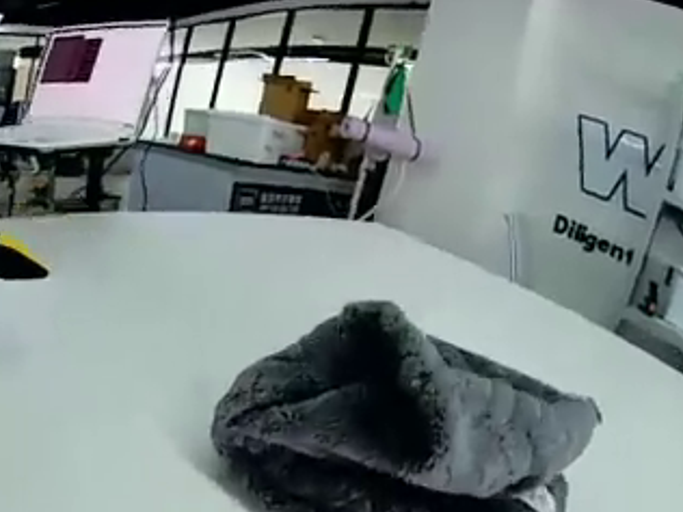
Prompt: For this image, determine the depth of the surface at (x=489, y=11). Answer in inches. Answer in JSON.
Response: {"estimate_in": 99.3}

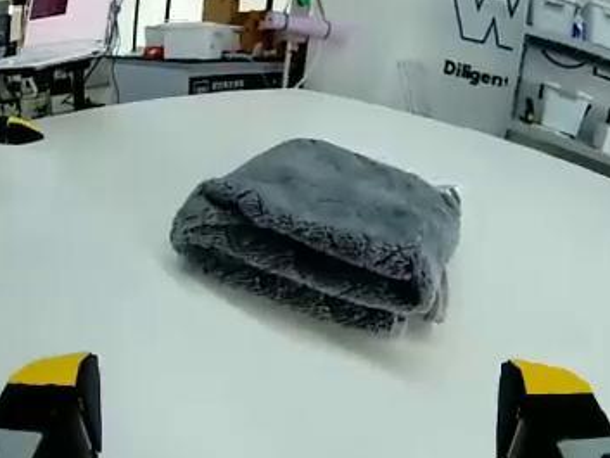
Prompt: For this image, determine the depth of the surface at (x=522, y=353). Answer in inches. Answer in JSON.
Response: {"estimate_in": 8.3}

